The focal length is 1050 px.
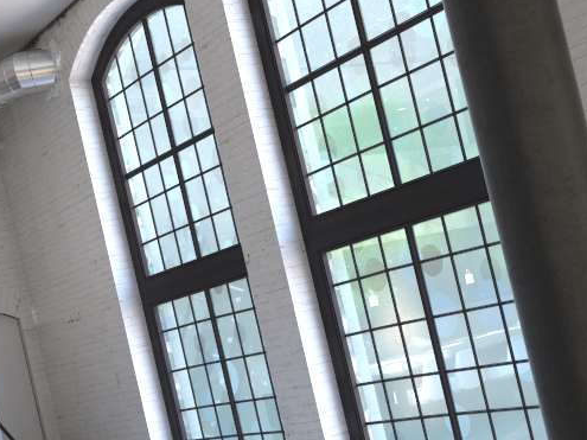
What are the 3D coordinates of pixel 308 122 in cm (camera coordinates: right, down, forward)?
(13, -80, 875)

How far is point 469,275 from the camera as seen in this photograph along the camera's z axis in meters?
7.52

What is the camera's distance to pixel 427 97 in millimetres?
7638

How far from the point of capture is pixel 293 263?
8804 millimetres

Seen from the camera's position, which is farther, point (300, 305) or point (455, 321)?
point (300, 305)

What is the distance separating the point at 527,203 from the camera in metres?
4.79

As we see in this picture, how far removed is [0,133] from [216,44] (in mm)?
4872

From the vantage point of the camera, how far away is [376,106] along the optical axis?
26.4 feet

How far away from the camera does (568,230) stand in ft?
15.5

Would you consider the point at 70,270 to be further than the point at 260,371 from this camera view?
Yes

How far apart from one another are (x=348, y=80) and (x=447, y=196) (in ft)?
4.58

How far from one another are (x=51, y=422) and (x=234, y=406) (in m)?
3.60

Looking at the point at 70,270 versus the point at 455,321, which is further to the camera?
the point at 70,270

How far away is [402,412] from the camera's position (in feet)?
27.2

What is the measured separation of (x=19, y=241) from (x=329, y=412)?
229 inches

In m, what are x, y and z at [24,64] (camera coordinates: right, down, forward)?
(-2.86, -1.65, 11.46)

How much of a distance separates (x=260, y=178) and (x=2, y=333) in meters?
5.39

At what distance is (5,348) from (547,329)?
368 inches

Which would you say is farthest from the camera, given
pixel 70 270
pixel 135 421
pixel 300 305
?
pixel 70 270

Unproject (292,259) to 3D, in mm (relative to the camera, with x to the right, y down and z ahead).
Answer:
(-8, 329, 8806)

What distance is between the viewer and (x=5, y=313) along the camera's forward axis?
12.8 m

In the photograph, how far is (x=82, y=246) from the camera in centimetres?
1168

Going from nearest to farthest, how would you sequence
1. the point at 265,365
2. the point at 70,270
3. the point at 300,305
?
1. the point at 300,305
2. the point at 265,365
3. the point at 70,270
